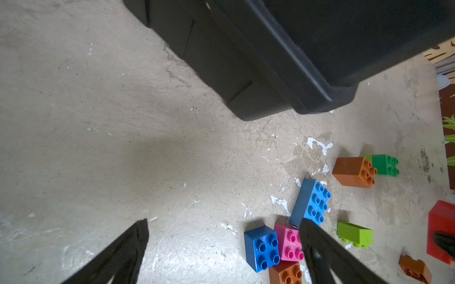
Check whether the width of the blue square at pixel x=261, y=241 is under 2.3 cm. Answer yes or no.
No.

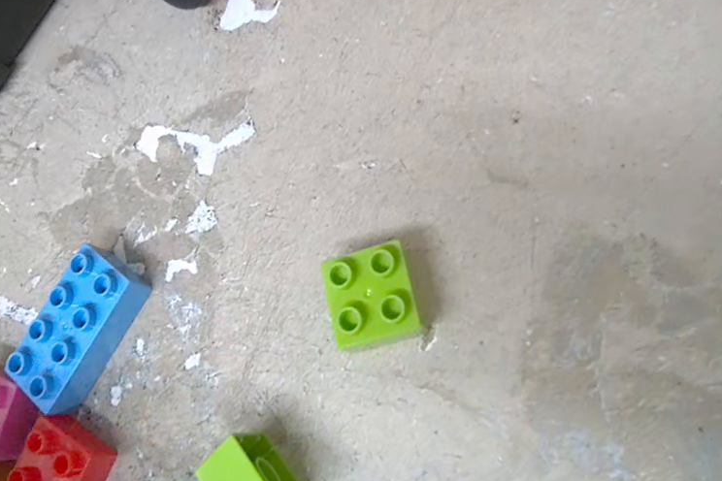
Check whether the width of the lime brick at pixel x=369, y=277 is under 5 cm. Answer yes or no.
Yes.

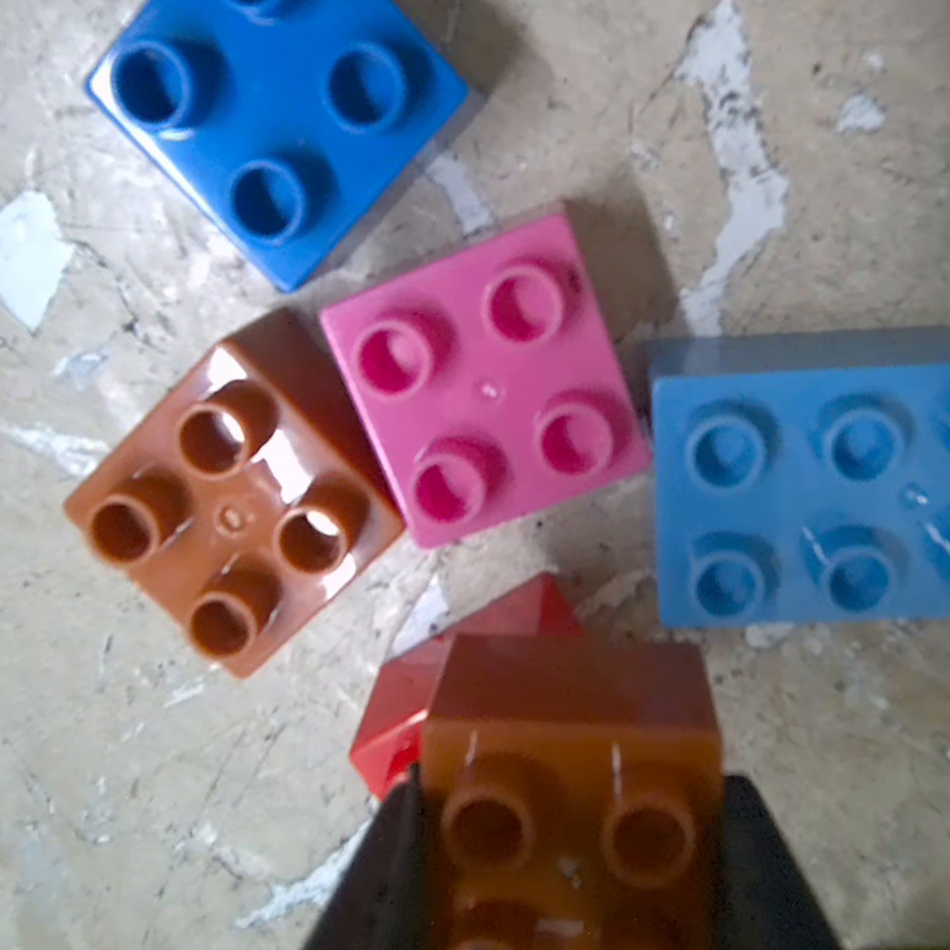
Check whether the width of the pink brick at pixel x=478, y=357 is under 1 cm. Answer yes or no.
No.

